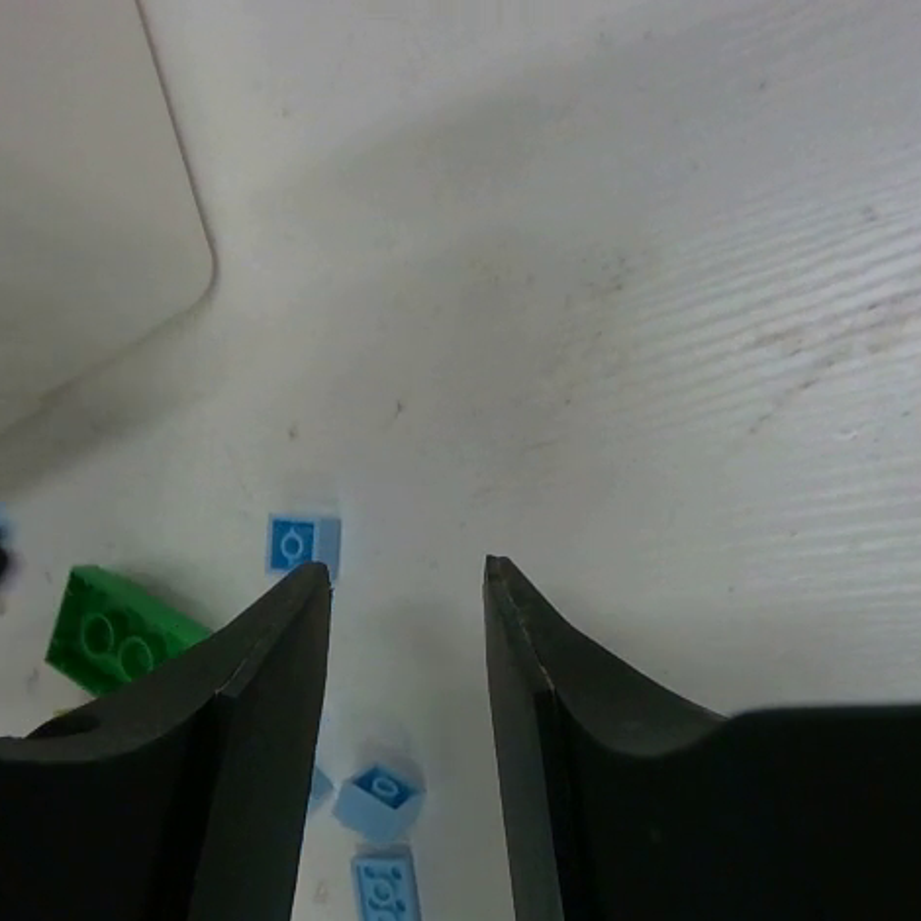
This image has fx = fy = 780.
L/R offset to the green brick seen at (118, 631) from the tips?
Should be 8.6 centimetres to the left.
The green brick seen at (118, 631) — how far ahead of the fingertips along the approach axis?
I'd say 2.8 centimetres.
